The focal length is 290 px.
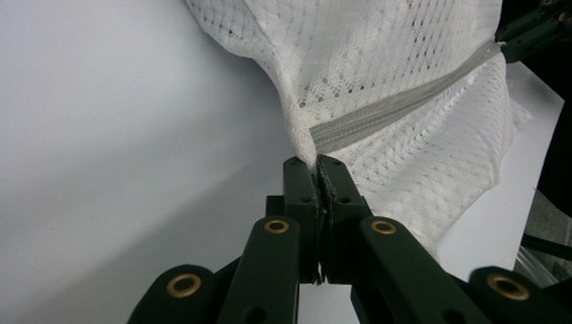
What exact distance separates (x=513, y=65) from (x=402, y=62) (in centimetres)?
25.5

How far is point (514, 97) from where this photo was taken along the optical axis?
0.304 metres

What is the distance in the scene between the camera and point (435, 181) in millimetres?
178

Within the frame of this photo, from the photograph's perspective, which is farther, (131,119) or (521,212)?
(521,212)

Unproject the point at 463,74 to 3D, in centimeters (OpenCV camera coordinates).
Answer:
(14.8, -7.2, 24.0)

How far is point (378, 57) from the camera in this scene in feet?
0.585

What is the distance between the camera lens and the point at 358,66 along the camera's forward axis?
0.560ft

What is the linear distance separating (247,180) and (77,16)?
0.124 metres

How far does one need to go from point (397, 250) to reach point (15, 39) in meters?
0.179

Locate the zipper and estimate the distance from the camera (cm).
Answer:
[397,104], 19.3 cm

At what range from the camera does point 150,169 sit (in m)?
0.128

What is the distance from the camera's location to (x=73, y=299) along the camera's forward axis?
0.321 feet

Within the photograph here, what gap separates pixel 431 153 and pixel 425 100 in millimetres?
43

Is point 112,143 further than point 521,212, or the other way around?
point 521,212

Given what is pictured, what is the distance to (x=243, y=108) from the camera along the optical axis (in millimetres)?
162

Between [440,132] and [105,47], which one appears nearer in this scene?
[105,47]

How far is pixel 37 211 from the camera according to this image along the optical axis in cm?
10.6

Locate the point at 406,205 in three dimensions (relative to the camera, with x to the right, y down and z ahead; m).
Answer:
(0.069, 0.025, 0.165)
